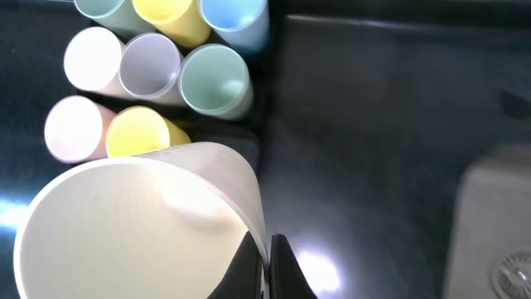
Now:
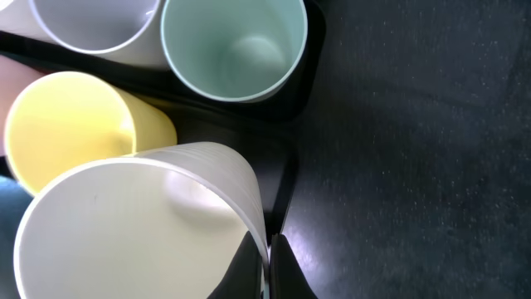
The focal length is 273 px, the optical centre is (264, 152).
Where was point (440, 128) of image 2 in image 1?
[350, 124]
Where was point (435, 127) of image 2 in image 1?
[347, 123]
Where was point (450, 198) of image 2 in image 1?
[363, 167]
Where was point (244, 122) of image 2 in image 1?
[232, 131]
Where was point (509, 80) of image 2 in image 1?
[387, 91]
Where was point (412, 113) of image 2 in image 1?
[332, 116]
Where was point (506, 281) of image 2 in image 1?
[407, 219]
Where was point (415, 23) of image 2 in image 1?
[326, 65]
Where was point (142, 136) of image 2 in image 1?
[173, 134]
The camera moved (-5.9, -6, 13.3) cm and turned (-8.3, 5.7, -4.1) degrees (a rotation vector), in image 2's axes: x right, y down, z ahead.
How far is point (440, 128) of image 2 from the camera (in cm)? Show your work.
Same point in image 1: (350, 124)
Lens distortion: small
With the camera's turn undone = (350, 124) rotated by (8.3, -5.7, 4.1) degrees = (326, 90)
Parallax in x = 326 − 440 = -114 px
Pixels from centre = 326 − 264 = 62 px
Depth = (focal length × move right − pixels from centre × move ahead) ÷ parallax = (273 × (-5.9) − 62 × 13.3) ÷ (-114) = (-1610.7 − 824.6) ÷ (-114) = -2435.3 ÷ (-114) = 21.4 cm
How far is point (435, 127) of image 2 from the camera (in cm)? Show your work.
Same point in image 1: (347, 123)
Lens distortion: small
With the camera's turn undone = (347, 123) rotated by (8.3, -5.7, 4.1) degrees = (323, 88)
Parallax in x = 323 − 435 = -112 px
Pixels from centre = 323 − 264 = 59 px
Depth = (focal length × move right − pixels from centre × move ahead) ÷ parallax = (273 × (-5.9) − 59 × 13.3) ÷ (-112) = (-1610.7 − 784.7) ÷ (-112) = -2395.4 ÷ (-112) = 21.4 cm
